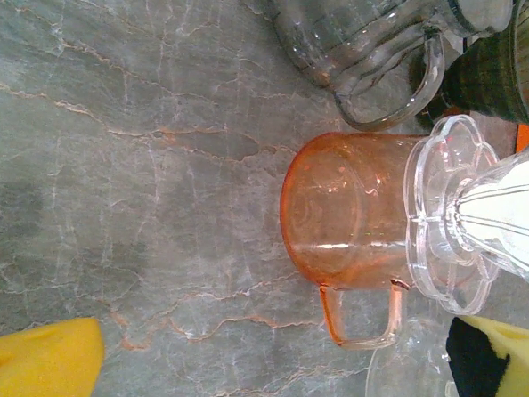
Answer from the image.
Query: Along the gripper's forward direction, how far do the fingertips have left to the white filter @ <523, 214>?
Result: ~4.6cm
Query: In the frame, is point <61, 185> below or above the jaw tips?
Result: Above
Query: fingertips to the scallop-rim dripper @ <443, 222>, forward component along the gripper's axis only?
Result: ~6.8cm
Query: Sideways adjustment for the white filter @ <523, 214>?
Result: Right by 9.2cm
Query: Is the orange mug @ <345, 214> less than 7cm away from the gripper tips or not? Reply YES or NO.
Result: NO
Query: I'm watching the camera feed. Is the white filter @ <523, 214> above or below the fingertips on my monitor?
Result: Above
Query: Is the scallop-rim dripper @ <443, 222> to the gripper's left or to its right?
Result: Right
